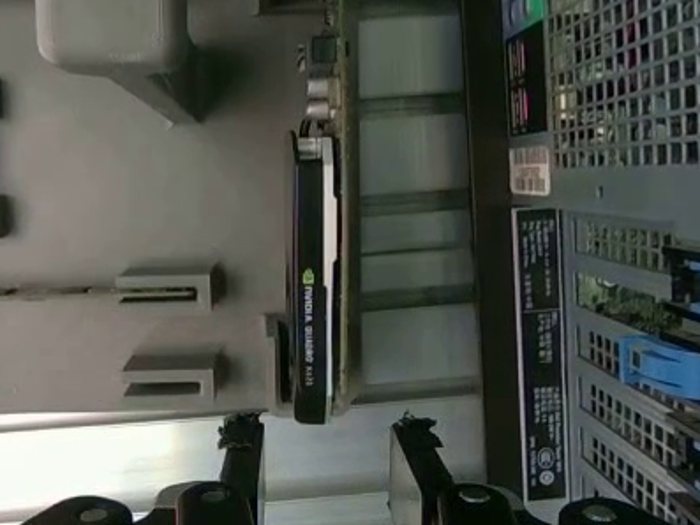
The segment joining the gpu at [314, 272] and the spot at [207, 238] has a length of 0.085 m.
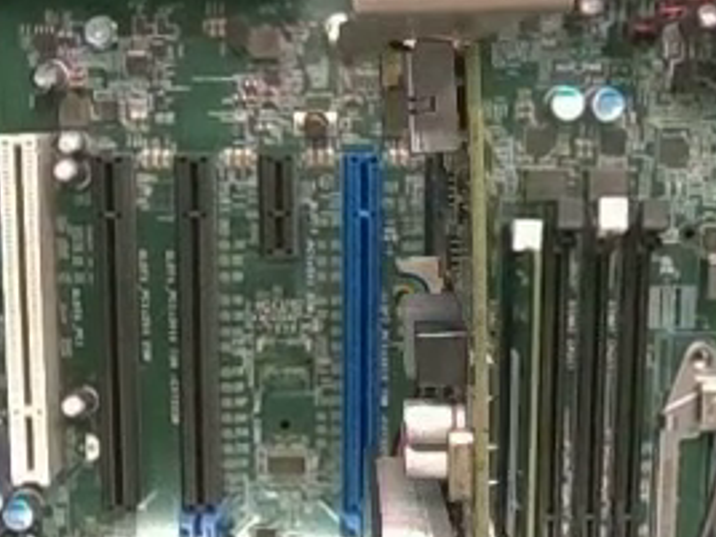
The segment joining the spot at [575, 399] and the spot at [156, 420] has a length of 0.107 m.
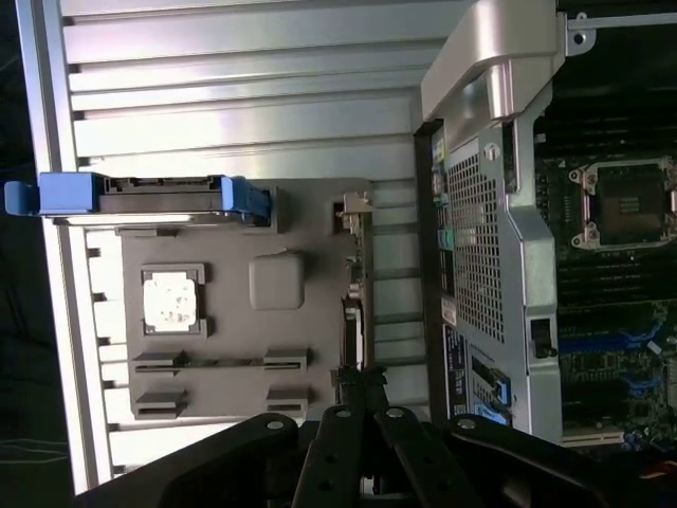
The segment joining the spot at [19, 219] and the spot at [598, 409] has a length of 1.401 m.
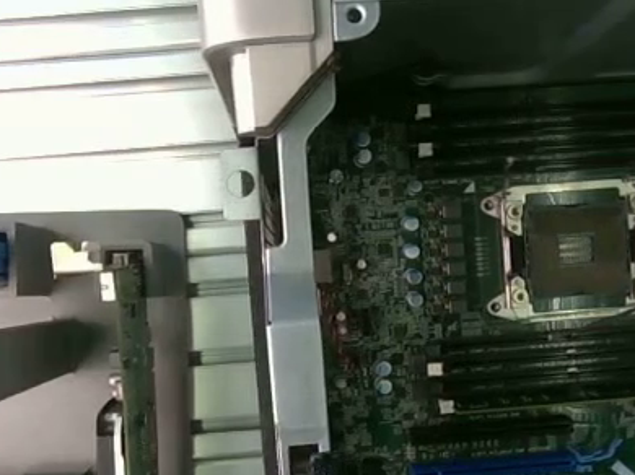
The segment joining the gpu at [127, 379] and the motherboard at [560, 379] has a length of 0.229 m.
